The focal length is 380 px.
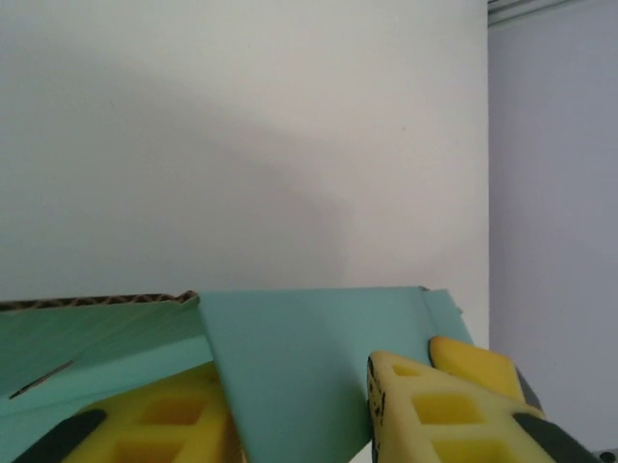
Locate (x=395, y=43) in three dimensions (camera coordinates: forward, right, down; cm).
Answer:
(36.4, 8.7, -18.2)

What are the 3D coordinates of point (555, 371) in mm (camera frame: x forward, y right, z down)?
(626, 418, 235)

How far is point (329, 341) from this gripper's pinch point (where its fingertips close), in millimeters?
8

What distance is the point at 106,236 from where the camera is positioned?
162mm

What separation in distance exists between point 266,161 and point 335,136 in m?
0.079

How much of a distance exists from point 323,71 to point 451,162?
0.275 meters

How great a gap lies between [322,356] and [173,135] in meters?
0.141

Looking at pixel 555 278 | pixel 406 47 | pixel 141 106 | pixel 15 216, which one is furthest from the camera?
pixel 555 278

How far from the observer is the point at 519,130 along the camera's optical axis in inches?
24.64

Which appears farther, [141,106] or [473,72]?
[473,72]

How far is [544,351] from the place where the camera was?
63.5cm

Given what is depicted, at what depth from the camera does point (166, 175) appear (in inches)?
7.21

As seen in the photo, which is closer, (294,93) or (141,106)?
(141,106)

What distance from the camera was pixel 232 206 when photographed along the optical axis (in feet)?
0.703

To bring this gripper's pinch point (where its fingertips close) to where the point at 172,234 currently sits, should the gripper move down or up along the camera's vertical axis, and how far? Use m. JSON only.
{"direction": "up", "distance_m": 0.033}

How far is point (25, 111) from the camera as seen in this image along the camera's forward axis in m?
0.139

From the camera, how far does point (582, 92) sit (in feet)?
1.872

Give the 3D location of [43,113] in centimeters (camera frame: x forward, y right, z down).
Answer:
(14.3, -10.0, -4.5)

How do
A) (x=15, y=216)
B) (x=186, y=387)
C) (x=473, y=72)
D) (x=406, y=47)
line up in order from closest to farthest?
(x=186, y=387)
(x=15, y=216)
(x=406, y=47)
(x=473, y=72)

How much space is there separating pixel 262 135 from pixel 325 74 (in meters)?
0.086

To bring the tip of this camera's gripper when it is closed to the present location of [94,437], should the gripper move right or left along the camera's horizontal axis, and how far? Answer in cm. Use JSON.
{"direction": "left", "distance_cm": 3.4}

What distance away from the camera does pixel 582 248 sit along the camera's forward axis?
1.932ft

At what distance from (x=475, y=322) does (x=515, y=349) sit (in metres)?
0.145

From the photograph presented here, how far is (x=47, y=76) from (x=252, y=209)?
0.116 m

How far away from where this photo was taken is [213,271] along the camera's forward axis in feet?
0.675

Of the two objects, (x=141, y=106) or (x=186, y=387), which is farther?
(x=141, y=106)

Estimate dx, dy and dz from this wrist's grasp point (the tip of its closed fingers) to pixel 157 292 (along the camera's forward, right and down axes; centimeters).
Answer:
(8.8, -7.3, -0.5)
